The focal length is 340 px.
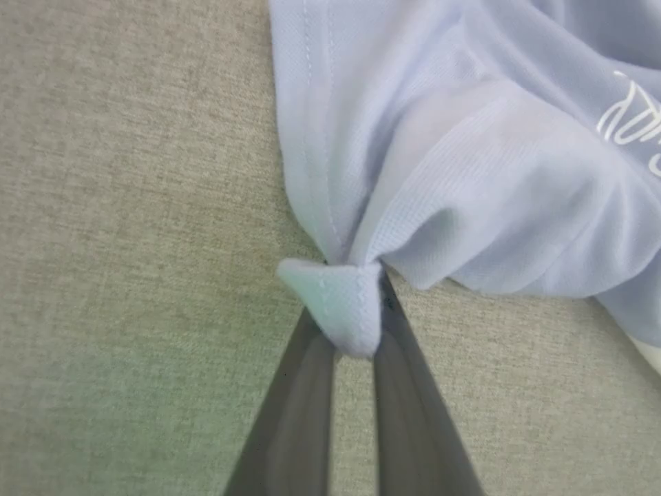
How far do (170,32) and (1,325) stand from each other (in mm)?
99

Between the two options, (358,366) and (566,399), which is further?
(566,399)

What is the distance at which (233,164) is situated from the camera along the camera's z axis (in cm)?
10.5

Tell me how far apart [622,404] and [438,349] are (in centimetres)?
9.9

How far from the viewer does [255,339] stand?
0.351 ft

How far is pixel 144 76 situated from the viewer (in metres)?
0.10

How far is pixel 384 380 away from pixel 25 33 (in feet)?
0.45

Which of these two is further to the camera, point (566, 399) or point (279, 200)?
point (566, 399)

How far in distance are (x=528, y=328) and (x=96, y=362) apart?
15.0 centimetres

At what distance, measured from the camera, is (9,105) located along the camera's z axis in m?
0.09

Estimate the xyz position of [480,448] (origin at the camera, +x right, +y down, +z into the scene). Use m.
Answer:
(0.057, 0.077, 0.126)

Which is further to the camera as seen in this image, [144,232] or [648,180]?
[648,180]

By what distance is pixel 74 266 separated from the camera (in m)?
0.10

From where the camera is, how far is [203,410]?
0.343 ft

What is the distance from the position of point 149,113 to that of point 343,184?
62 millimetres

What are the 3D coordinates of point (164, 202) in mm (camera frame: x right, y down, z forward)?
(-49, -14, 100)

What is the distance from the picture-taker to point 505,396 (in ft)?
0.42

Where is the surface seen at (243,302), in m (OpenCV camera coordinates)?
(-0.027, 0.017, 0.106)

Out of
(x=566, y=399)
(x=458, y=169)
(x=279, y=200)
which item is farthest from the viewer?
(x=566, y=399)

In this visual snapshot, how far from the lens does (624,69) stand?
0.422 ft

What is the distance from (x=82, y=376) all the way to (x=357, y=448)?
89mm

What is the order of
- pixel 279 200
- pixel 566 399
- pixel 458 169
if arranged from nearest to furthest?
1. pixel 458 169
2. pixel 279 200
3. pixel 566 399

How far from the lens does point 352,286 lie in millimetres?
73
